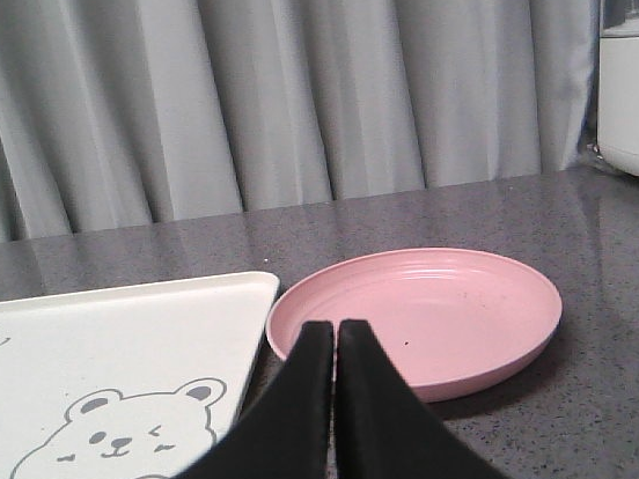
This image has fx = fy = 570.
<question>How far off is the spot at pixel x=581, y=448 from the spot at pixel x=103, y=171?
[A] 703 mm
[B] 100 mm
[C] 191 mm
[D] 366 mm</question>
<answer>[A] 703 mm</answer>
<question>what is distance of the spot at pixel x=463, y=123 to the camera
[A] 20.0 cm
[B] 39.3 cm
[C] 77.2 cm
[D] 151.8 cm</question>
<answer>[C] 77.2 cm</answer>
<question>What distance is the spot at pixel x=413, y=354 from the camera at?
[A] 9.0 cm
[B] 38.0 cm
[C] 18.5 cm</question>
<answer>[B] 38.0 cm</answer>
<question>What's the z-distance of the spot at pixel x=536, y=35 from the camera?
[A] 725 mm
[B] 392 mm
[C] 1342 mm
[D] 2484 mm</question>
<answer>[A] 725 mm</answer>
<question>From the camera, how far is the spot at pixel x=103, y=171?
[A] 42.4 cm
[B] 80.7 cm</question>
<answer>[B] 80.7 cm</answer>
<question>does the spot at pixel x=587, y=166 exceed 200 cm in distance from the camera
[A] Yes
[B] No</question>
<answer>[B] No</answer>
